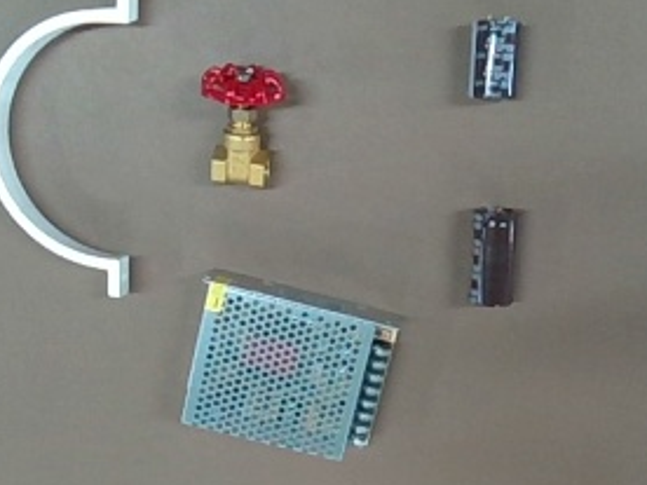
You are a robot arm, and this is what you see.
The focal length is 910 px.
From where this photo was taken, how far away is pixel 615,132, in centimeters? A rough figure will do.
approximately 58 centimeters
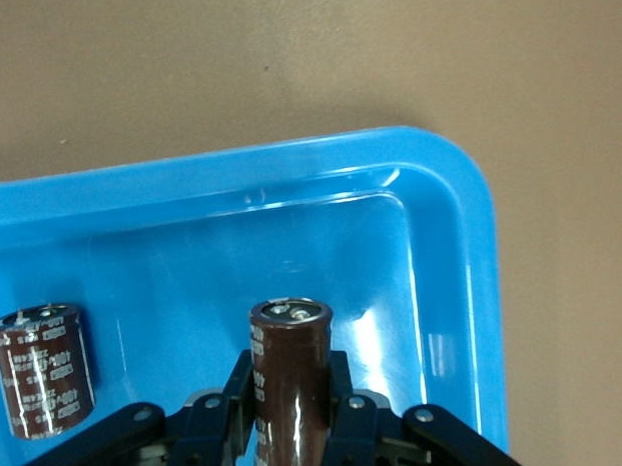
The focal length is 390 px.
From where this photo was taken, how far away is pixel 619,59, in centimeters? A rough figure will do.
approximately 16 centimeters
